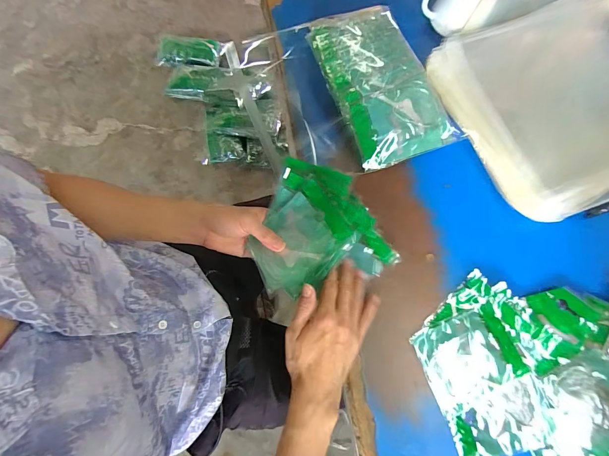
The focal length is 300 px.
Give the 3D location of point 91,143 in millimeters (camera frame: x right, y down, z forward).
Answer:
(-895, -352, 1275)

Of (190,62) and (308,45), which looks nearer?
(308,45)

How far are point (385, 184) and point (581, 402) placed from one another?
1.272 feet

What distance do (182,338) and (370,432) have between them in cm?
27.4

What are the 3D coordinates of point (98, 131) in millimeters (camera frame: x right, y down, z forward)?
(-870, -408, 1288)

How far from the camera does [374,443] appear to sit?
381mm

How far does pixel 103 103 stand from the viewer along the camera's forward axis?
1345 millimetres

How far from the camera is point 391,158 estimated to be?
1.544 feet

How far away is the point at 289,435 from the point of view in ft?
1.066

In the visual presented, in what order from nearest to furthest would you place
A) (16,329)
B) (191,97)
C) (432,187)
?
1. (16,329)
2. (432,187)
3. (191,97)

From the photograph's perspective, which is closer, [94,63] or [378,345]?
[378,345]

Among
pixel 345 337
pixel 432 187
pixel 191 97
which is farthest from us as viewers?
pixel 191 97

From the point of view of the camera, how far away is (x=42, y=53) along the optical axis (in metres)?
1.392

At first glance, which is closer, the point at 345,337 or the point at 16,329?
the point at 16,329

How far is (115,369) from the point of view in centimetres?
26.9

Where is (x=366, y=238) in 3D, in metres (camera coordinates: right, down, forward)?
(0.090, 0.015, 0.439)

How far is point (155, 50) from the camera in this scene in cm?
138.8

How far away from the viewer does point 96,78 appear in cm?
136.4

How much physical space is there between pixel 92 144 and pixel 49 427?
4.541ft

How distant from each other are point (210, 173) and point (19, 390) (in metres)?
1.163

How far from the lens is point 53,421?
0.654ft

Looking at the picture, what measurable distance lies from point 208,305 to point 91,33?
1.642 meters

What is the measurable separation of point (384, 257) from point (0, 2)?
2209mm
